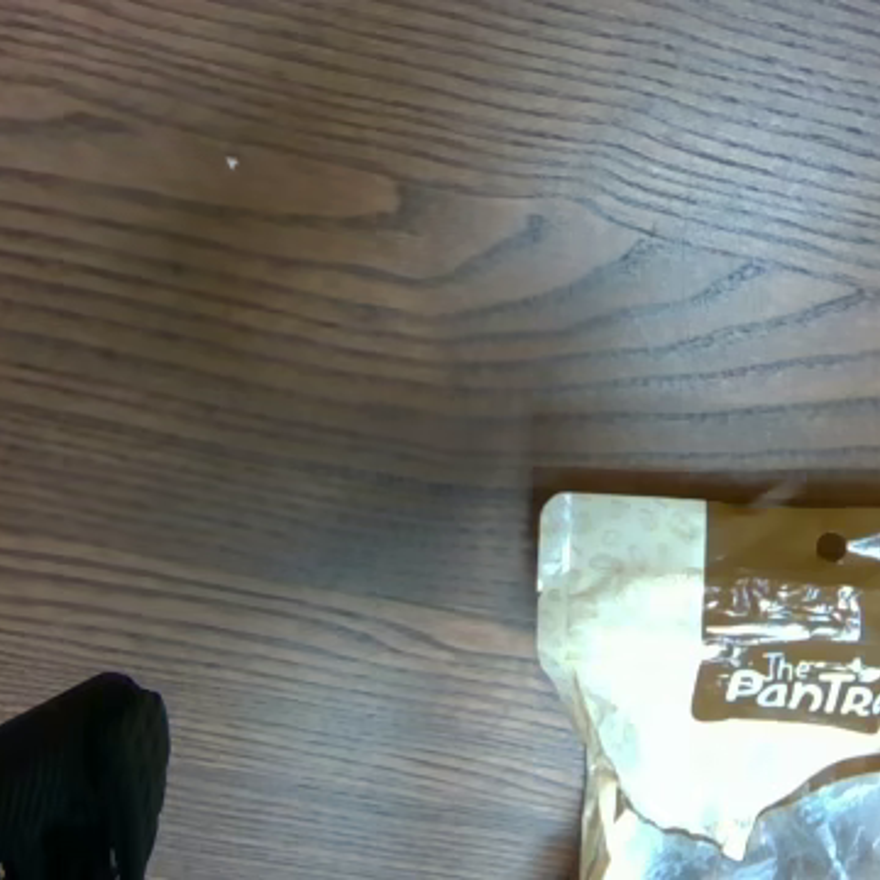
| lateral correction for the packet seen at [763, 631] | Right |
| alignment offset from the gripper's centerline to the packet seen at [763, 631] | 0.062 m right, then 0.066 m down |
